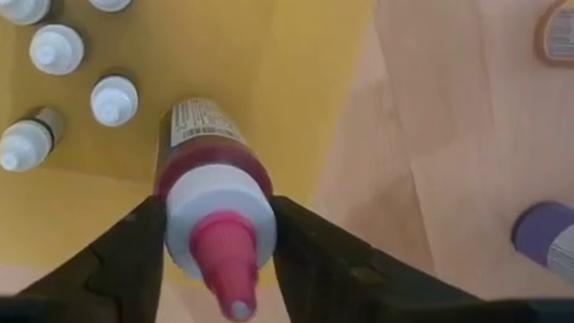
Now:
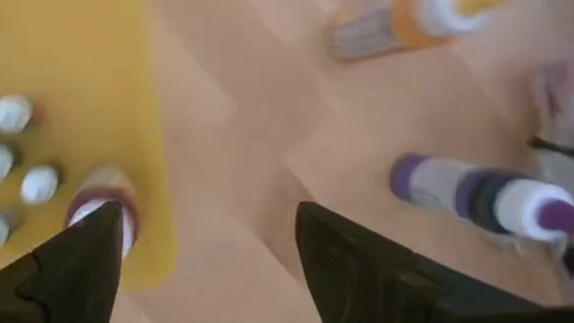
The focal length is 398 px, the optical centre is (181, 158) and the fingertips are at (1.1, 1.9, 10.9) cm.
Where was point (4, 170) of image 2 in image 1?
[71, 65]
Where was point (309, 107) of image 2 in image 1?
[468, 107]
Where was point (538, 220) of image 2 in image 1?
out of view
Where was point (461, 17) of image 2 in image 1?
out of view
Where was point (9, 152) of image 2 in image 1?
[80, 42]
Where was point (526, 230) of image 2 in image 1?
out of view
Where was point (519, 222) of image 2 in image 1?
out of view
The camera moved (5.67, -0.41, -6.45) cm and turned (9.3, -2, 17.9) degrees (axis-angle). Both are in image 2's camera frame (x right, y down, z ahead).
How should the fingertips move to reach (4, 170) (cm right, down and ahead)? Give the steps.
In image 1: (71, 65)
Lens distortion: small
With the camera's turn undone = (71, 65) rotated by (-9.3, 2, -17.9) degrees = (75, 166)
Parallax in x = 75 - 4 = 71 px
Pixels from centre = 75 - 181 = -106 px
Depth = (focal length · move right - pixels from centre · move ahead) / parallax = (398 · 5.67 - (-106) · (-6.45)) / 71 = (2256.66 - 683.7) / 71 = 1572.96 / 71 = 22.2 cm
Right of the camera = (x - centre x) · depth / focal length = (4 - 181) · 22.2 / 398 = -9.9 cm
Down from the camera = (y - centre y) · depth / focal length = (170 - 158) · 22.2 / 398 = 0.7 cm
Offset = (right, down, depth) - fingertips = (-9.9, 0.7, 22.2) - (1.1, 1.9, 10.9) = (-11.0, -1.2, 11.3) cm
Between the fingers? no
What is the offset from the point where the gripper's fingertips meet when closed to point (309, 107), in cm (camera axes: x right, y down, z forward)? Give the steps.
In image 1: (468, 107)
Lens distortion: small
With the camera's turn undone = (468, 107) rotated by (-9.3, 2, -17.9) degrees = (462, 83)
Parallax in x = 462 - 309 = 153 px
Pixels from centre = 462 - 181 = 281 px
Depth = (focal length · move right - pixels from centre · move ahead) / parallax = (398 · 5.67 - 281 · (-6.45)) / 153 = (2256.66 - (-1812.45)) / 153 = 4069.11 / 153 = 26.6 cm
Right of the camera = (x - centre x) · depth / focal length = (309 - 181) · 26.6 / 398 = 8.6 cm
Down from the camera = (y - centre y) · depth / focal length = (107 - 158) · 26.6 / 398 = -3.4 cm
Offset = (right, down, depth) - fingertips = (8.6, -3.4, 26.6) - (1.1, 1.9, 10.9) = (7.5, -5.3, 15.7) cm
Between the fingers? no
